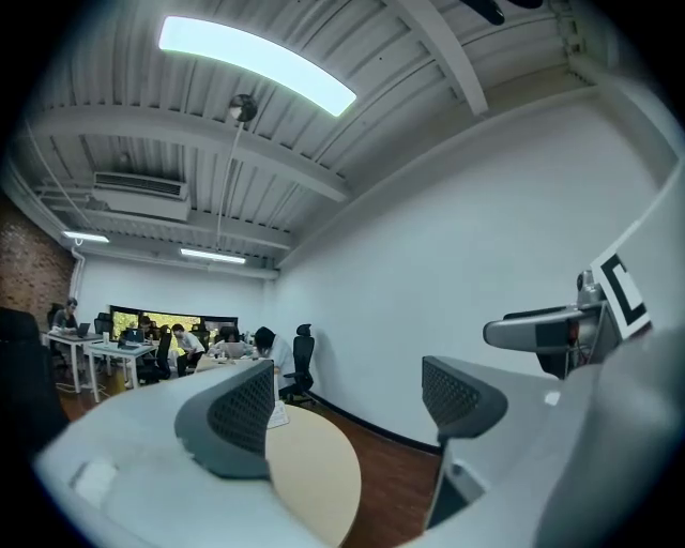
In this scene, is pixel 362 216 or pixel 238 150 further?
pixel 362 216

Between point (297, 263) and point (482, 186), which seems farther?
point (297, 263)

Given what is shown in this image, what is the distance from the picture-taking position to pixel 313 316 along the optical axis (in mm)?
2344

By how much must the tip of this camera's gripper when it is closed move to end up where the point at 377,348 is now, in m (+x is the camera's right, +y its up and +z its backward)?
(0.271, -0.594, -1.347)

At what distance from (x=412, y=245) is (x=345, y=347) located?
4.256 feet

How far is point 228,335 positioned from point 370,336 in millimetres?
2030

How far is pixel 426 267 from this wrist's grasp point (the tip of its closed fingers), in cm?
125.6

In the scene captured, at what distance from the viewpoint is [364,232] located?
1752mm

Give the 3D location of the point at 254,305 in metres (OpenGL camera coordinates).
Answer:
(-2.506, -0.681, -3.962)

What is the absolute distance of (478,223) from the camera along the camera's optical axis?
0.912m

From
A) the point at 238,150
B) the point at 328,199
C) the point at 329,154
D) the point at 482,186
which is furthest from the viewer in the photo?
the point at 328,199

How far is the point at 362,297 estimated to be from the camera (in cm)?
167.1

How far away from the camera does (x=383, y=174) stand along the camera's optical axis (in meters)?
1.438

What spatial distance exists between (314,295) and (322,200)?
143.0cm

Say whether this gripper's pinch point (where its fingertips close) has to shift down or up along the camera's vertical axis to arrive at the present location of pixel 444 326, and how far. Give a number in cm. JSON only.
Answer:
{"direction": "down", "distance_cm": 28.3}

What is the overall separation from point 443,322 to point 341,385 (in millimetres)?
1401

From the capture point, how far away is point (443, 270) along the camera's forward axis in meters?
1.094

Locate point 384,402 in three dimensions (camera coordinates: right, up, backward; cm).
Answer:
(34.7, -115.5, -129.0)

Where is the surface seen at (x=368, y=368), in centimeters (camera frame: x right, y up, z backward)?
(20.8, -88.4, -149.3)

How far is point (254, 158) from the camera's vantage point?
3.724 ft

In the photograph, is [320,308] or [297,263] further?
[297,263]

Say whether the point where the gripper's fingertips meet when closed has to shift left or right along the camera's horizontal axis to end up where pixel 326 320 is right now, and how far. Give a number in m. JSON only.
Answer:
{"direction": "left", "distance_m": 0.281}

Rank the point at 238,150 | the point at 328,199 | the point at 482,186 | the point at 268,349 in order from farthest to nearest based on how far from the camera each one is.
the point at 328,199 > the point at 268,349 > the point at 238,150 > the point at 482,186

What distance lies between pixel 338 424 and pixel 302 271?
2319mm

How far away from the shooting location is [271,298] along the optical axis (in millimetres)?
3890

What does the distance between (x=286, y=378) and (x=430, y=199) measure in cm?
230.6

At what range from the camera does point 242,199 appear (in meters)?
1.982
